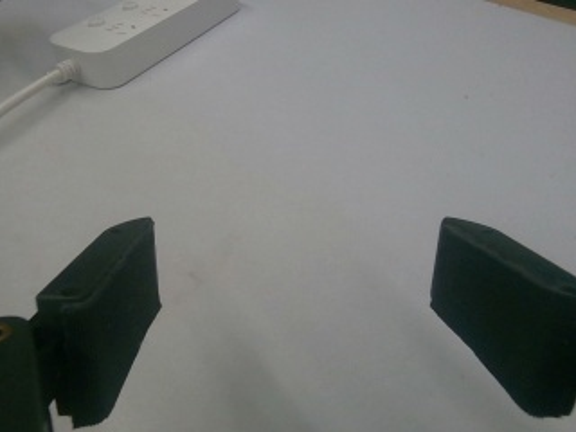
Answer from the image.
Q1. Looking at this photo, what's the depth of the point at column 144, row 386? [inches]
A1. 5.8 in.

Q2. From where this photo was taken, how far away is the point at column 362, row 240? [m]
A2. 0.200 m.

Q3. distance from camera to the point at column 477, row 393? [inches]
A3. 5.9 in.

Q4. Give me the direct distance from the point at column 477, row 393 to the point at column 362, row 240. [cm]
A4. 8.0 cm.

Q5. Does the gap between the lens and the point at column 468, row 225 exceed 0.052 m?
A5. Yes.

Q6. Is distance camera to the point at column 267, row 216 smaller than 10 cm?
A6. No.

